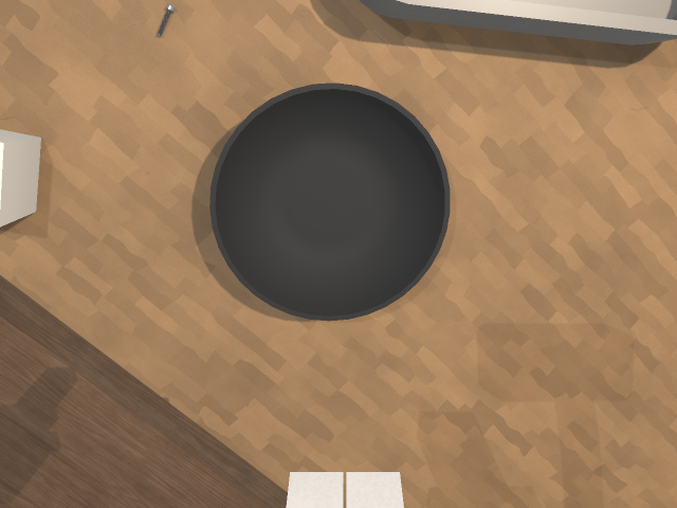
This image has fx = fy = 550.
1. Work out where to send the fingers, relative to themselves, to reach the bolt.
Left: 9.8 centimeters, up: 9.9 centimeters, forward: 22.7 centimeters.
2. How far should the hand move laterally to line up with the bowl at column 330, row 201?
Left: 0.8 centimeters.
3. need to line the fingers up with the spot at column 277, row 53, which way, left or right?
Left.
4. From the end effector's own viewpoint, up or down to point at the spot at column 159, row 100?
Up.
